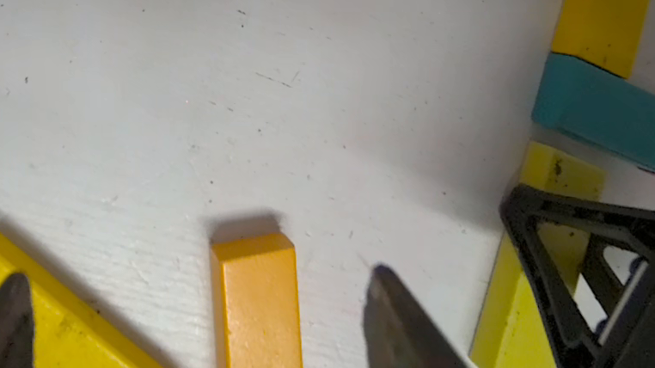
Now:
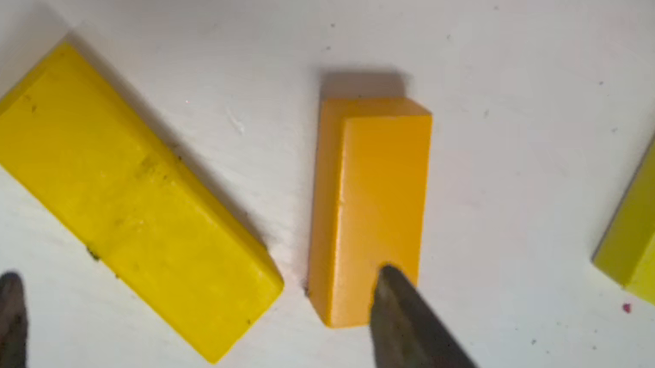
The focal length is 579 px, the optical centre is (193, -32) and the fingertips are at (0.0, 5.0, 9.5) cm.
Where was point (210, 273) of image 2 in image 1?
out of view
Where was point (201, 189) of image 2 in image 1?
[116, 336]
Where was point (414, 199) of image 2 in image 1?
[290, 321]
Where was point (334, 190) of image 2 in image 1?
[225, 321]
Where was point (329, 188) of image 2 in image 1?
[222, 319]
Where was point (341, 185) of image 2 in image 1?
[228, 316]
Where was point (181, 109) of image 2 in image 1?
[96, 269]
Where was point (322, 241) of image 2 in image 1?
[223, 365]
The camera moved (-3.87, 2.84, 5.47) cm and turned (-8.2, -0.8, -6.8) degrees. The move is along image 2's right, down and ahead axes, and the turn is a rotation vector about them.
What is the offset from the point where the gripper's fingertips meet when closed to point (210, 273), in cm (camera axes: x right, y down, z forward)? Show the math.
In image 1: out of view, so can't triangulate
Depth by eye ≈ 15.8 cm
Right of the camera ≈ 0.4 cm
Down from the camera ≈ 7.8 cm
Offset = (right, down, depth) − fingertips = (0.4, 7.8, 15.8) − (0.0, 5.0, 9.5) = (0.4, 2.8, 6.3) cm
Between the fingers? no
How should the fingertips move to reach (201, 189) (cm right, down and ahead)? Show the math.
In image 1: (116, 336)
Lens distortion: small
Without the rotation = (116, 336) rotated by (8.2, 0.8, 6.8) degrees = (94, 218)
Shift in x = 94 − 201 = -107 px
Pixels from centre = 94 − 193 = -99 px
Depth = (focal length × move right − pixels from centre × move ahead) / shift = (579 × (-3.87) − (-99) × 5.47) / (-107) = (-2240.73 − (-541.53)) / (-107) = -1699.2 / (-107) = 15.9 cm
Right of the camera ≈ 0.2 cm
Down from the camera ≈ 5.7 cm
Offset = (right, down, depth) − fingertips = (0.2, 5.7, 15.9) − (0.0, 5.0, 9.5) = (0.2, 0.7, 6.4) cm
Between the fingers? no
